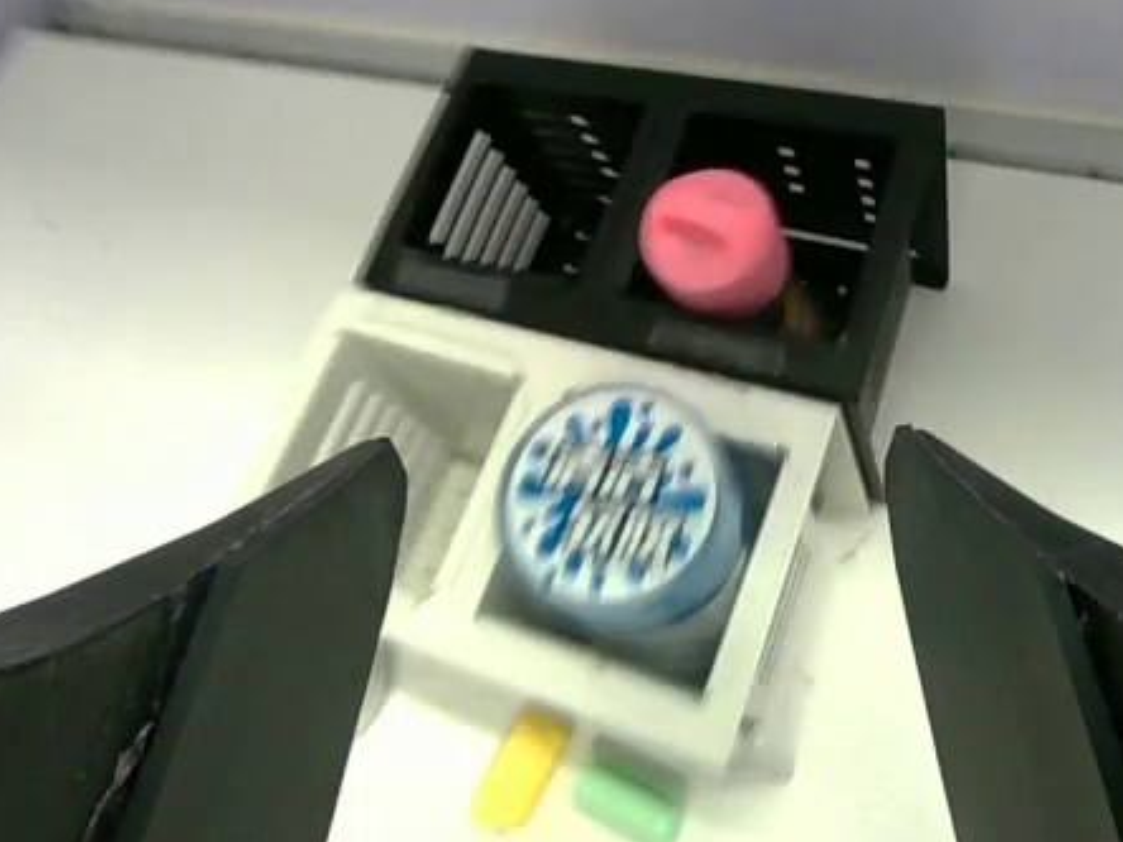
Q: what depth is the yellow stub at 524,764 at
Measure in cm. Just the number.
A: 38.7
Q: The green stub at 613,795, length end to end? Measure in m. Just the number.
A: 0.042
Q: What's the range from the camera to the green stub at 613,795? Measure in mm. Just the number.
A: 370
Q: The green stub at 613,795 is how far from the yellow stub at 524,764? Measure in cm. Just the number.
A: 3.9
